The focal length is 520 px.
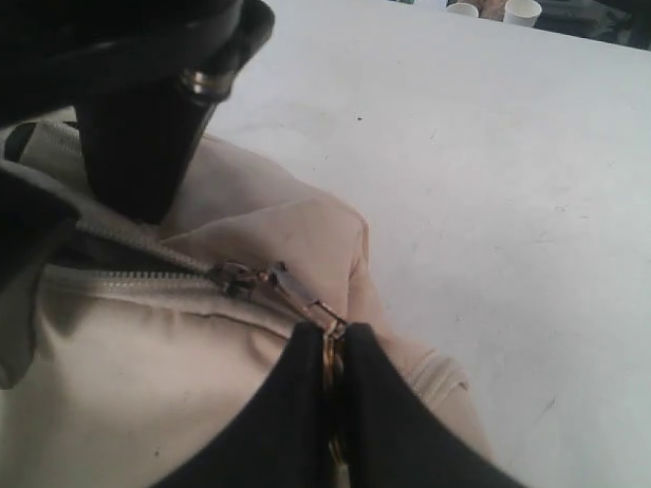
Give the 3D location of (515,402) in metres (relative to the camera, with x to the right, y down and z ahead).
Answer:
(0.090, 0.075, 0.252)

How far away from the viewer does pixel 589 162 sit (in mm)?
337

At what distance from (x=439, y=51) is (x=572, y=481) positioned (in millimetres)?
317

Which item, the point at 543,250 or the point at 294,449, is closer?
the point at 294,449

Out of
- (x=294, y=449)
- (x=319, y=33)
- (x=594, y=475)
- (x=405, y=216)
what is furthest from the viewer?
(x=319, y=33)

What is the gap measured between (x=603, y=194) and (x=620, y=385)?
12.2 cm

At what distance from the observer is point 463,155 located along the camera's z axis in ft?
1.140

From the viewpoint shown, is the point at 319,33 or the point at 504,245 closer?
the point at 504,245

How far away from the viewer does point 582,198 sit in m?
0.320

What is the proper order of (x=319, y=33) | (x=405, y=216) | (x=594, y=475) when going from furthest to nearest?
(x=319, y=33) → (x=405, y=216) → (x=594, y=475)

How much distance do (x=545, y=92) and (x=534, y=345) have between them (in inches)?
8.03

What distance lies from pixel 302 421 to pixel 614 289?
259 millimetres

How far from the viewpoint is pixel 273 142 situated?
0.367m

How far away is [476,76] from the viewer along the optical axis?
39.4 cm

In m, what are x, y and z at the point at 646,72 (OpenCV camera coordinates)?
(0.238, -0.128, 0.384)

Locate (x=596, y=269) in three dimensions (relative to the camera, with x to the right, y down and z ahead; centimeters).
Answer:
(15.0, 1.4, 29.1)

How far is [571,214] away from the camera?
31.4 cm

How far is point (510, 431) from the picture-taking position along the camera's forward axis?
244 mm

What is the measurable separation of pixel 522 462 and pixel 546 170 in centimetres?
18.3

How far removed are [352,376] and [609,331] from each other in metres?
0.225

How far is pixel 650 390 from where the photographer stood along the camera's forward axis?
251mm

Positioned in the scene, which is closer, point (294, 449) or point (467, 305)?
point (294, 449)

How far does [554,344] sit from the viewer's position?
0.878ft
